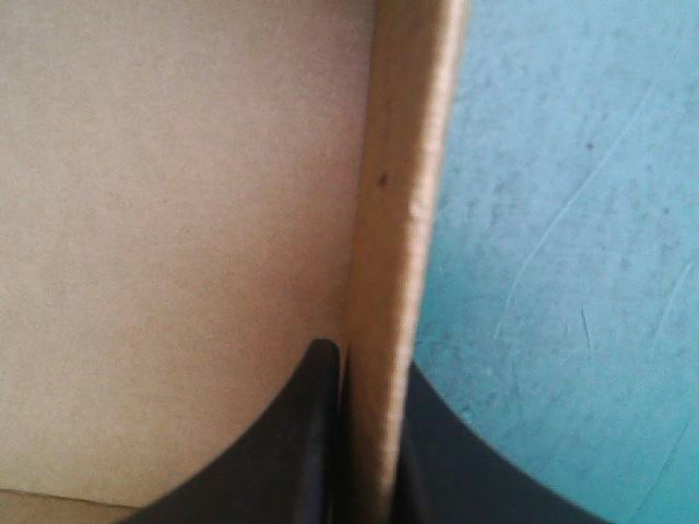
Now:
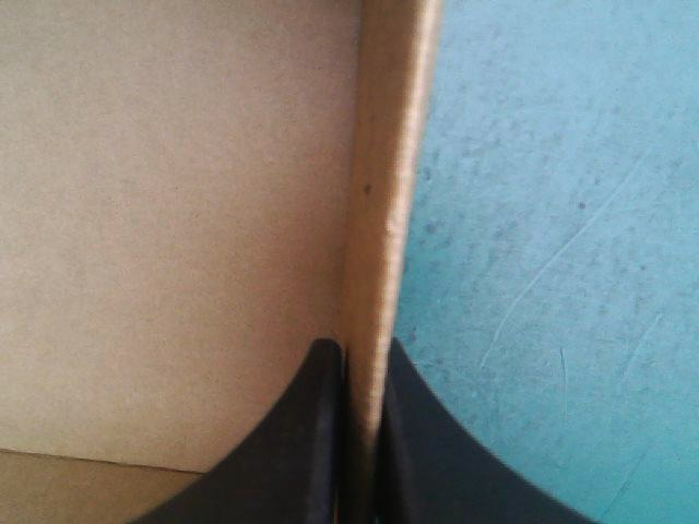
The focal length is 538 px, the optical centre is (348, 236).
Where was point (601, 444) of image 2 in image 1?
[637, 418]
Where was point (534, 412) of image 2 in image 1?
[558, 386]
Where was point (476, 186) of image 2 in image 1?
[469, 134]
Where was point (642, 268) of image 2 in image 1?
[665, 211]
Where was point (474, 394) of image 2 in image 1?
[488, 372]
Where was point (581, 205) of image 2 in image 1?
[589, 146]
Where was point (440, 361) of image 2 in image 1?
[448, 337]
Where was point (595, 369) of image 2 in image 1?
[623, 332]
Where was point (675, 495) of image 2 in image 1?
out of view
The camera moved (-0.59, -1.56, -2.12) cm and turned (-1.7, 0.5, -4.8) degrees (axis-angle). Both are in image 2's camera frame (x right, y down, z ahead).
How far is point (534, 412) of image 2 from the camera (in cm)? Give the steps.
In image 1: (558, 386)
Lens distortion: small
Corrected for the turn = (558, 386) rotated by (1.7, -0.5, 4.8) degrees = (538, 385)
Parallax in y = 385 - 412 = -27 px
Pixels from centre = 385 - 236 = 149 px
Depth = (focal length * move down - pixels from centre * move ahead) / parallax = (538 * (-1.56) - 149 * (-2.12)) / (-27) = (-839.28 - (-315.88)) / (-27) = -523.4 / (-27) = 19.4 cm
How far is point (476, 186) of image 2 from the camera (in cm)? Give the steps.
In image 1: (469, 134)
Lens distortion: small
Corrected for the turn = (469, 134) rotated by (1.7, -0.5, 4.8) degrees = (474, 128)
Parallax in y = 128 - 186 = -58 px
Pixels from centre = 128 - 236 = -108 px
Depth = (focal length * move down - pixels from centre * move ahead) / parallax = (538 * (-1.56) - (-108) * (-2.12)) / (-58) = (-839.28 - 228.96) / (-58) = -1068.24 / (-58) = 18.4 cm
